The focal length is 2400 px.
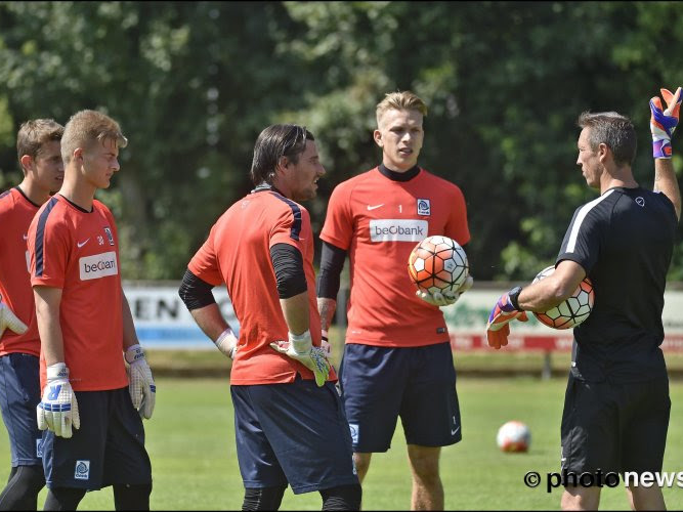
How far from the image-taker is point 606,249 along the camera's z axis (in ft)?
38.3

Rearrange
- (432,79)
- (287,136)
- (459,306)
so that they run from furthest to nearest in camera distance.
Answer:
(432,79) > (459,306) > (287,136)

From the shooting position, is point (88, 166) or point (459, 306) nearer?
point (88, 166)

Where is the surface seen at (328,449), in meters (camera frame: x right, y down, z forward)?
(-0.06, 0.93, 11.61)

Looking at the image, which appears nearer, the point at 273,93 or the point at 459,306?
the point at 459,306

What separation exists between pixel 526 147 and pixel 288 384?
3527cm

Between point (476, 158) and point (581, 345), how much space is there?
41.1m

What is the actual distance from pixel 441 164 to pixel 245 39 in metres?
5.15

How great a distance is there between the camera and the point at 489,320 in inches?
498

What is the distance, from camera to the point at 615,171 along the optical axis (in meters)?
12.0

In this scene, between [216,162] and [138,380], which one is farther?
[216,162]

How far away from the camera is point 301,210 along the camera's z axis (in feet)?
38.3

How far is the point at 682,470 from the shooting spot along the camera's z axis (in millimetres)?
21253

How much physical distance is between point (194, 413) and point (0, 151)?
30970mm

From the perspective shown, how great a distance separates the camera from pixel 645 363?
38.6ft

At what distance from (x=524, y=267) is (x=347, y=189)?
108ft

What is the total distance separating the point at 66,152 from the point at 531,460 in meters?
11.5

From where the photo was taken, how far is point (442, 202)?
14950 millimetres

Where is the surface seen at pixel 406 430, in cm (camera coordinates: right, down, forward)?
(40, 107, 1470)

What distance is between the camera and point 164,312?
128 feet

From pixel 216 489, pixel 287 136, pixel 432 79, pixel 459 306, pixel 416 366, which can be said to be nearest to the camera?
pixel 287 136

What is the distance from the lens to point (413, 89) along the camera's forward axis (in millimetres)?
49166

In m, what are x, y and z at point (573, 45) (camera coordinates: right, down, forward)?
(4.37, -3.95, 45.09)
